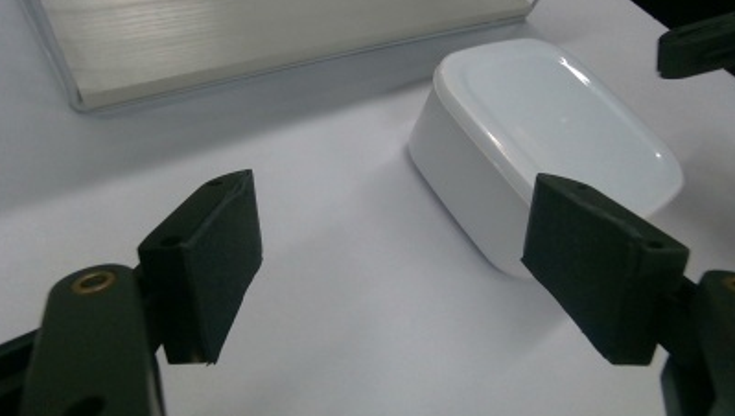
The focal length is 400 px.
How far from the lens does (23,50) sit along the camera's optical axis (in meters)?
0.22

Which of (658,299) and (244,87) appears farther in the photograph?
(244,87)

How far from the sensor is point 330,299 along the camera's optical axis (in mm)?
189

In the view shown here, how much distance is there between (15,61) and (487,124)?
0.25 meters

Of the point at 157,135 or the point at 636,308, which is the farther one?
the point at 157,135

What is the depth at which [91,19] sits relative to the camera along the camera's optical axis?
22.3cm

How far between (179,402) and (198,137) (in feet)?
0.44

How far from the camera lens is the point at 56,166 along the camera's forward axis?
0.19 m

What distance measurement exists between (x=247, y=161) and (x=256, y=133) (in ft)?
0.07

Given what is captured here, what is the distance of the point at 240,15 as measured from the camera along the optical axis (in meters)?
0.26

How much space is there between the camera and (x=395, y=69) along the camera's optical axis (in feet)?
0.98

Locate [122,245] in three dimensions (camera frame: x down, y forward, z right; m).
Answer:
(0.017, 0.175, -0.108)

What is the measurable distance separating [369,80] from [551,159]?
0.14 metres

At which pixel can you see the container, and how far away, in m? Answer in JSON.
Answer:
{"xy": [546, 133], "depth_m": 0.201}

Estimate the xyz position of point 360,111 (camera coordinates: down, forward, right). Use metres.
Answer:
(-0.064, 0.265, -0.005)

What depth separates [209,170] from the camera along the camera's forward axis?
208 mm

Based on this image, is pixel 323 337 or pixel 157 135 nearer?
pixel 323 337

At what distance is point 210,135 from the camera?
0.22 metres
